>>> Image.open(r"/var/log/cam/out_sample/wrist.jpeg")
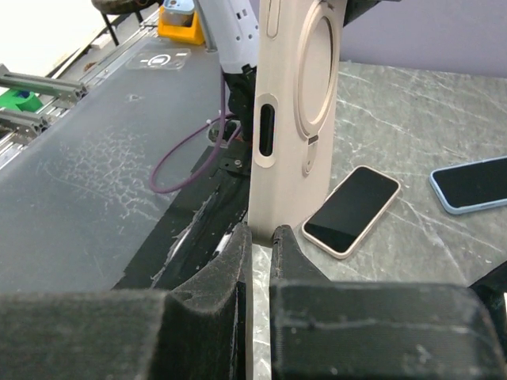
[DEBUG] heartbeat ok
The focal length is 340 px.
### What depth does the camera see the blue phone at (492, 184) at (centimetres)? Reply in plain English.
Depth: 44.5 centimeters.

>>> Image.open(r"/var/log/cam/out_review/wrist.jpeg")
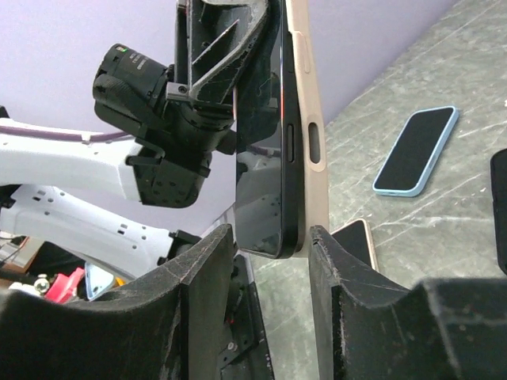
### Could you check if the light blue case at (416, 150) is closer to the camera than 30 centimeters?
no

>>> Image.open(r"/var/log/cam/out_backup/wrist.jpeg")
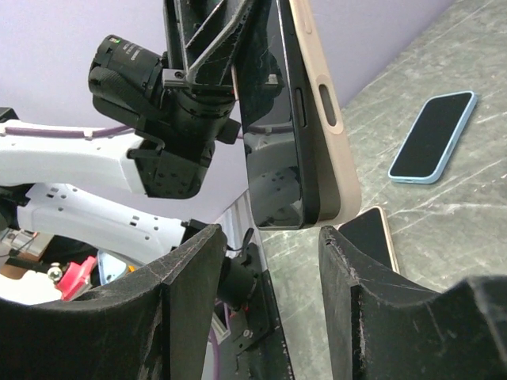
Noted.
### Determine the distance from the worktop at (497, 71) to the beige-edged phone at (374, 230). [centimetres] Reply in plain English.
Just about 27.9 centimeters.

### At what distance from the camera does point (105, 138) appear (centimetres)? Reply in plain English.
Its depth is about 37.9 centimeters.

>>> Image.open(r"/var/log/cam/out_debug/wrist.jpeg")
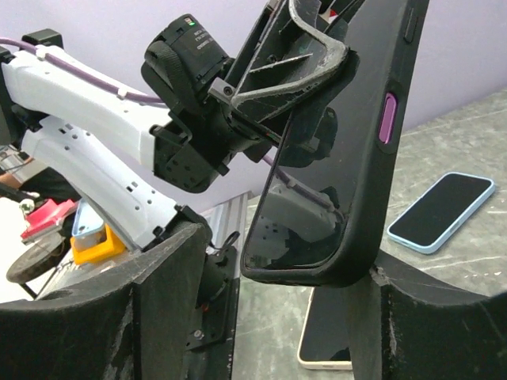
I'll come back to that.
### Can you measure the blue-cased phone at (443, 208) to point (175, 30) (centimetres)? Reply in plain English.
It's about 38.7 centimeters.

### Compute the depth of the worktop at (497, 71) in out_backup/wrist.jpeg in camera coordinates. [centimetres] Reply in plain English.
Looks like 43.7 centimeters.

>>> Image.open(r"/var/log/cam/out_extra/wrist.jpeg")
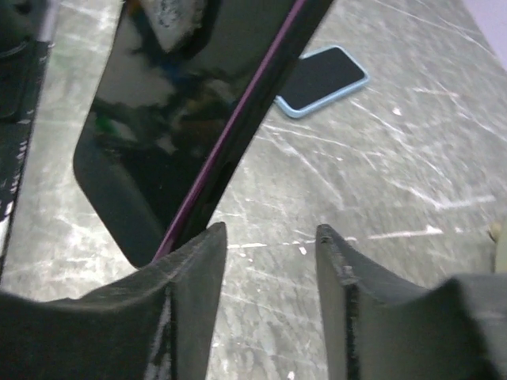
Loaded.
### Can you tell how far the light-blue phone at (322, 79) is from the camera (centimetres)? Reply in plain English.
The depth is 45.0 centimeters.

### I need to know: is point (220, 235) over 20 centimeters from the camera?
no

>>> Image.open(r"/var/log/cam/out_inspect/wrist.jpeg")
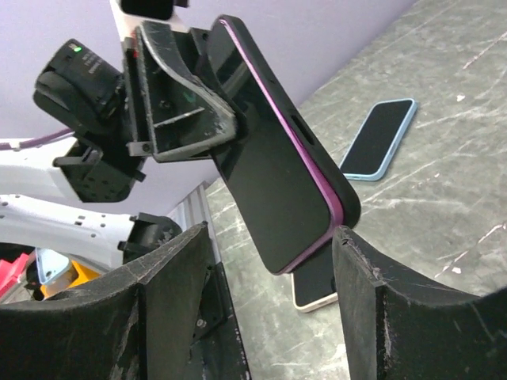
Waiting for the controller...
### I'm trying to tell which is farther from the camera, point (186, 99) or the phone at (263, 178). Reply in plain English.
The farther one is point (186, 99).

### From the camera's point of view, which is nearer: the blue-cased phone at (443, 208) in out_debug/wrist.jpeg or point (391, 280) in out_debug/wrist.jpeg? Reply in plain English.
Point (391, 280) in out_debug/wrist.jpeg is the nearer one.

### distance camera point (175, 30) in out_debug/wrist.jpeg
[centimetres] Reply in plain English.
That's 27.8 centimeters.

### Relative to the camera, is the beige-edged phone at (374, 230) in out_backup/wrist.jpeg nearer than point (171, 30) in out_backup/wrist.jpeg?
no

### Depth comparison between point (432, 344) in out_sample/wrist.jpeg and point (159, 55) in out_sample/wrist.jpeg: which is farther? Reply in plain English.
Farther: point (159, 55) in out_sample/wrist.jpeg

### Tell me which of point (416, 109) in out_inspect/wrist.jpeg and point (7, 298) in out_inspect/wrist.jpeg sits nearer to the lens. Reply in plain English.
Should be point (416, 109) in out_inspect/wrist.jpeg.

